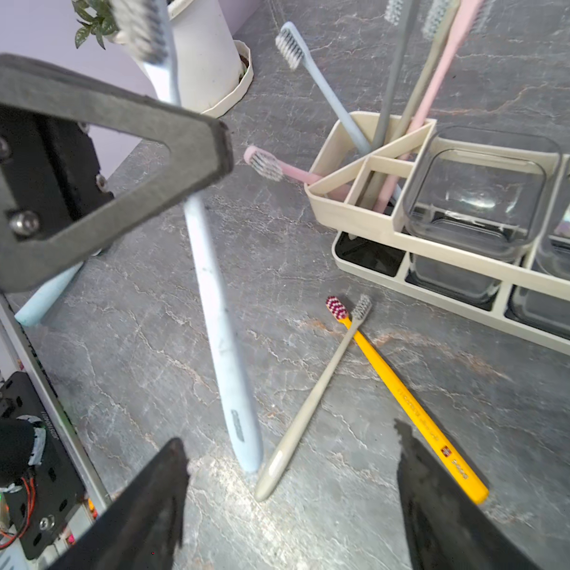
Tell me how much farther the gripper must advance to line up with the yellow toothbrush seen at <413, 410>. Measure in cm. Number only.
11.8
How much do the fingers need to go left or right to get in line with the yellow toothbrush seen at <413, 410> in cm? Number only. Use signs: + is right.
+9.5
Tool tip moves 8.7 cm along its heading. Still short of the toothbrush holder seen at <468, 296> afterwards? Return a boolean.
true
